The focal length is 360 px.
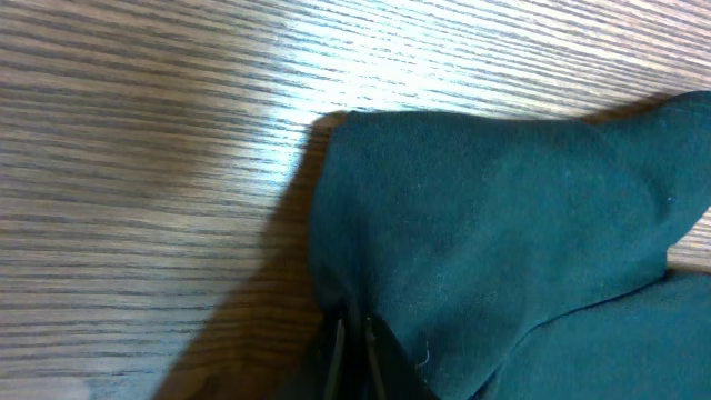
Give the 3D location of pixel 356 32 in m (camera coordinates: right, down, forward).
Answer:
(0.000, -0.053, 0.113)

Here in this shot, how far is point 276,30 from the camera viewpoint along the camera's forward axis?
0.352 ft

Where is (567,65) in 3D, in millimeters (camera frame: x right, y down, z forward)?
(80, -52, 136)

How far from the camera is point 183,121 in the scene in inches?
4.17

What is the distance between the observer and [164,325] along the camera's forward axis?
4.61 inches

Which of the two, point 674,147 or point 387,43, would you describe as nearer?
point 387,43

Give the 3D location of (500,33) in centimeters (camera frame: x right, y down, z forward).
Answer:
(5.1, -5.9, 12.6)

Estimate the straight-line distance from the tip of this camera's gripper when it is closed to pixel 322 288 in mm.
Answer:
29

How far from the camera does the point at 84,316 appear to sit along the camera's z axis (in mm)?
110

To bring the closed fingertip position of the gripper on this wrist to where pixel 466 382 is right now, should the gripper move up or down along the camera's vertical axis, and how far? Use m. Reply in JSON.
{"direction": "down", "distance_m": 0.040}

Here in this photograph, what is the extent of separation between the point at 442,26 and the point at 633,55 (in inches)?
3.35

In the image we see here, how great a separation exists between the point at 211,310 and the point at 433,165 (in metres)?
0.089

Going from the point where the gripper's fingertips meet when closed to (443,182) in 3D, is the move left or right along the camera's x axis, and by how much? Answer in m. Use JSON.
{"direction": "right", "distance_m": 0.031}

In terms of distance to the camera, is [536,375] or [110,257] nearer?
[110,257]

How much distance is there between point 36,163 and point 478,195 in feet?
0.443

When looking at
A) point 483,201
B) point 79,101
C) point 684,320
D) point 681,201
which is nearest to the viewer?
point 79,101

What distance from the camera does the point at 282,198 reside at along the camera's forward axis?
0.388 ft

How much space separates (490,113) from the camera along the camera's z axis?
5.20 inches

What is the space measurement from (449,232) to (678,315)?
139 mm

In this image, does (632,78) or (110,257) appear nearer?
(110,257)

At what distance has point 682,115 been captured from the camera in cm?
14.4

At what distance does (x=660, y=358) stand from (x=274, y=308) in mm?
194

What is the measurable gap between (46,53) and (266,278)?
0.087m

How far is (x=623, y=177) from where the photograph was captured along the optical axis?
0.470ft

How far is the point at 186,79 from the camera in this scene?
0.104 m

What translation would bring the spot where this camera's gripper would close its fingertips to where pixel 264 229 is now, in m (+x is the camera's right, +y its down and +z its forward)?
(-0.029, -0.024, 0.024)

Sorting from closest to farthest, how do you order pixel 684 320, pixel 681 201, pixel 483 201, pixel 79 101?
pixel 79 101
pixel 483 201
pixel 681 201
pixel 684 320
